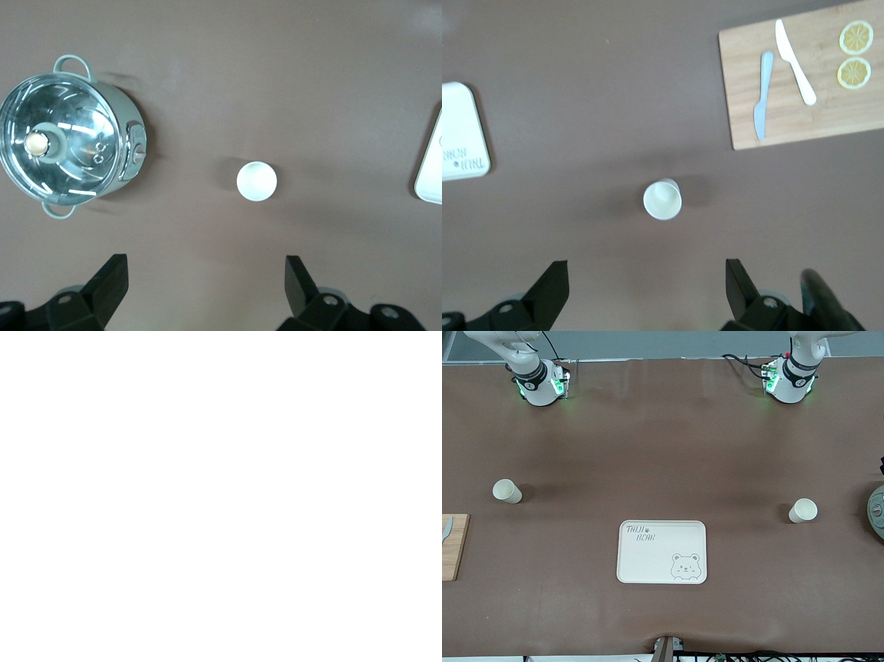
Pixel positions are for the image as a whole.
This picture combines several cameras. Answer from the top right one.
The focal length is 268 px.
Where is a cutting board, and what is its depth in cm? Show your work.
Pixel: (801, 111)
Opposite edges: (799, 14), (817, 137)
Size in the image = sqrt((817 - 799)^2 + (137 - 14)^2) = 124 px
Physical size: about 24.1 cm
Distance = focal length * physical size / size in the image = 268 * 24.1 / 124 = 52.1 cm
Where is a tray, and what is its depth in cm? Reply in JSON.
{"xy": [463, 132], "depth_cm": 63.3}
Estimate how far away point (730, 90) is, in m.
0.545
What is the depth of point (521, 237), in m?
0.678
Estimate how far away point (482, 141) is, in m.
0.633
